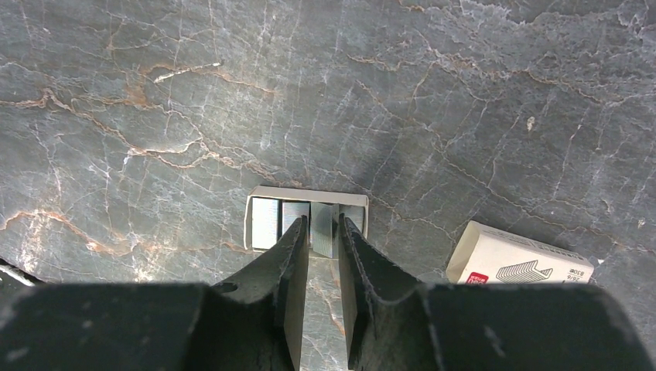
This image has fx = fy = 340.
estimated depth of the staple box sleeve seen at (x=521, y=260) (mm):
148
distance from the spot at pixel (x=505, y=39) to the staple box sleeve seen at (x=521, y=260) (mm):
95
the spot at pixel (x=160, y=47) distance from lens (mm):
150
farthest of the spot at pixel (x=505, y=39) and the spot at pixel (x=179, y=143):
spot at pixel (x=179, y=143)
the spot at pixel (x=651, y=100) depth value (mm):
138
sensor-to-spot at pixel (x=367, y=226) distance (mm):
156
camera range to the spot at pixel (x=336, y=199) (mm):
157
